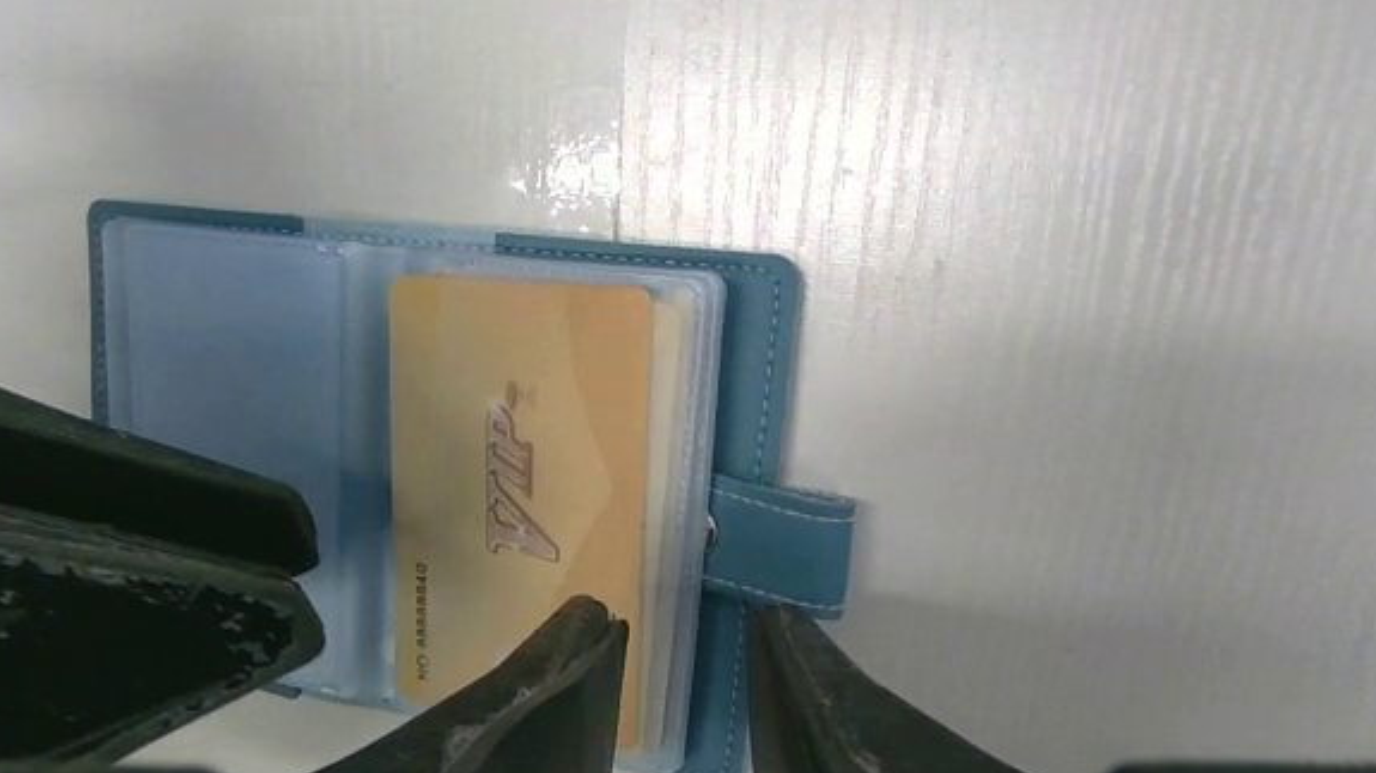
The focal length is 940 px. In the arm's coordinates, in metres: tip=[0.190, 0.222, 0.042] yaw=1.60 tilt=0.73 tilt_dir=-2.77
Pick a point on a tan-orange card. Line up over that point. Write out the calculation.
Tan-orange card: pixel (520, 381)
Where the gripper would land: (725, 583)
Gap right in the picture ≈ -0.038 m
Gap up in the picture ≈ 0.036 m
Picture right, in the arm's axes = (cos(yaw), sin(yaw)) = (cos(1.60), sin(1.60)) = (-0.029, 1.000)
Picture up, in the arm's axes = (-sin(yaw), cos(yaw)) = (-1.000, -0.029)
Move = gap right * picture right + gap up * picture up = -0.038 * (-0.029, 1.000) + 0.036 * (-1.000, -0.029) = (-0.035, -0.039) m
Target = tip + move = (0.190, 0.222) + (-0.035, -0.039) = (0.155, 0.183) m
Length of the move = sqrt((-0.035)^2 + (-0.039)^2) = 0.052 m
Lined up to begin with (within 0.02 m)? 0.052 >= 0.02, so no
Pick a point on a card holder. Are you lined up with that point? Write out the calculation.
Card holder: pixel (238, 321)
Where the gripper would land: (725, 583)
Gap right in the picture ≈ -0.102 m
Gap up in the picture ≈ 0.048 m
Picture right, in the arm's axes = (cos(yaw), sin(yaw)) = (cos(1.60), sin(1.60)) = (-0.029, 1.000)
Picture up, in the arm's axes = (-sin(yaw), cos(yaw)) = (-1.000, -0.029)
Move = gap right * picture right + gap up * picture up = -0.102 * (-0.029, 1.000) + 0.048 * (-1.000, -0.029) = (-0.045, -0.103) m
Target = tip + move = (0.190, 0.222) + (-0.045, -0.103) = (0.145, 0.119) m
Length of the move = sqrt((-0.045)^2 + (-0.103)^2) = 0.112 m
Lined up (within 0.02 m)? 0.112 >= 0.02, so no
